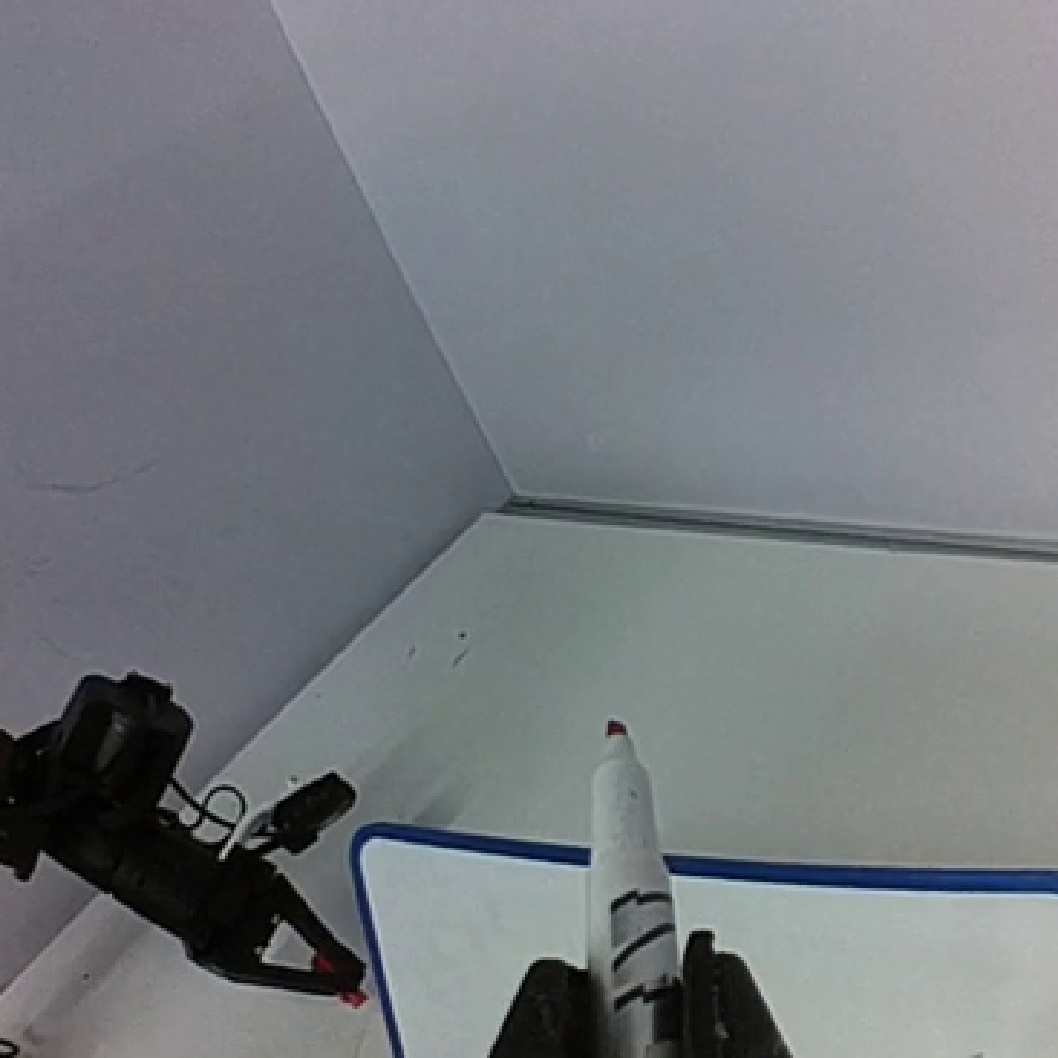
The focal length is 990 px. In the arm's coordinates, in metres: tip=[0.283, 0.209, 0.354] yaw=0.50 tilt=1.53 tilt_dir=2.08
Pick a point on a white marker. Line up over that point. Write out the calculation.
White marker: at (629, 874)
Where the gripper would land: (653, 997)
Offset right in the picture ≈ 0.000 m
Offset up in the picture ≈ 0.014 m
Picture right, in the arm's axes = (cos(yaw), sin(yaw)) = (cos(0.50), sin(0.50)) = (0.878, 0.479)
Picture up, in the arm's axes = (-sin(yaw), cos(yaw)) = (-0.479, 0.878)
Move = offset right × picture right + offset up × picture up = 0.000 × (0.878, 0.479) + 0.014 × (-0.479, 0.878) = (-0.007, 0.012) m
New position = tip + move = (0.283, 0.209) + (-0.007, 0.012) = (0.276, 0.221) m
Length of the move = √((-0.007)² + 0.012²) = 0.014 m
Lined up to begin with (within 0.02 m)? 0.014 < 0.02, so yes
